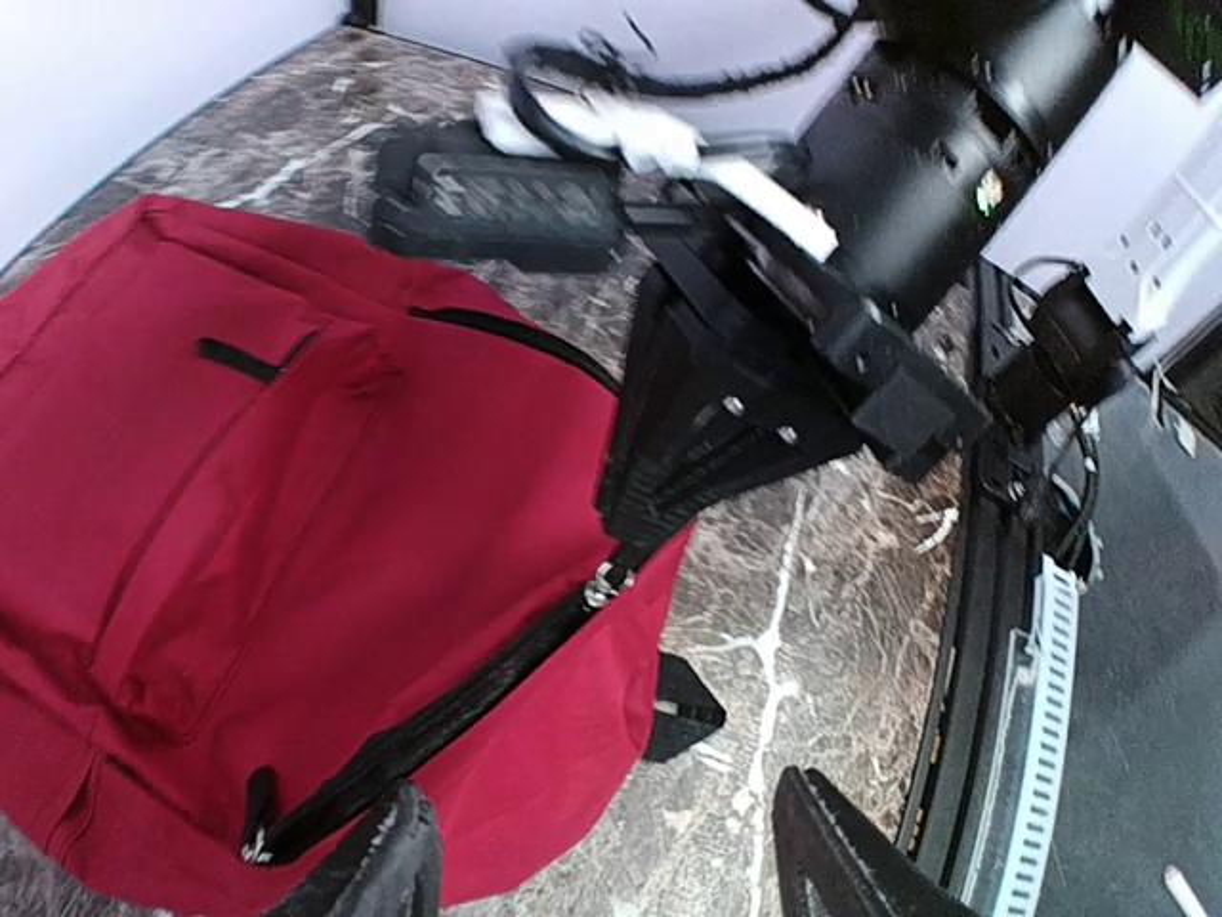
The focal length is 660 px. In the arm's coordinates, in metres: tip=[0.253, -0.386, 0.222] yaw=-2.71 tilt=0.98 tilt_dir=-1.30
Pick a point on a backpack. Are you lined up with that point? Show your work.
Backpack: at (312, 572)
Spot straight below the gripper: (517, 813)
Error right in the picture ≈ -0.096 m
Error up in the picture ≈ 0.102 m
Picture right, in the arm's axes = (cos(yaw), sin(yaw)) = (cos(-2.71), sin(-2.71)) = (-0.908, -0.418)
Picture up, in the arm's axes = (-sin(yaw), cos(yaw)) = (0.418, -0.908)
Move = error right × picture right + error up × picture up = -0.096 × (-0.908, -0.418) + 0.102 × (0.418, -0.908) = (0.130, -0.052) m
New position = tip + move = (0.253, -0.386) + (0.130, -0.052) = (0.383, -0.438) m
Length of the move = √(0.130² + (-0.052)²) = 0.140 m
Lined up (within 0.02 m)? 0.140 ≥ 0.02, so no
